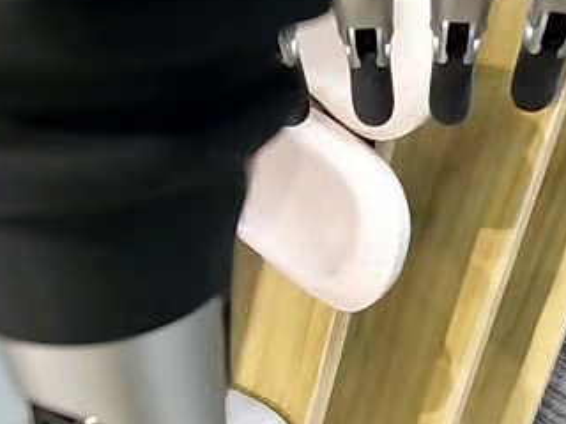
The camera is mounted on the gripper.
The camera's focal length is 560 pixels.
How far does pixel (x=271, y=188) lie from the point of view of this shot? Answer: 13.0 inches
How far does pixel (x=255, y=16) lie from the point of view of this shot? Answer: 2.2 inches
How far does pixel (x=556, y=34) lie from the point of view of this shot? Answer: 4.9 inches
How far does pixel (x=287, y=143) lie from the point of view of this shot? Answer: 12.5 inches
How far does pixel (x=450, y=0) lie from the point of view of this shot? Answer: 5.0 inches
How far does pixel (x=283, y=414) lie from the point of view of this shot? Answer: 13.7 inches
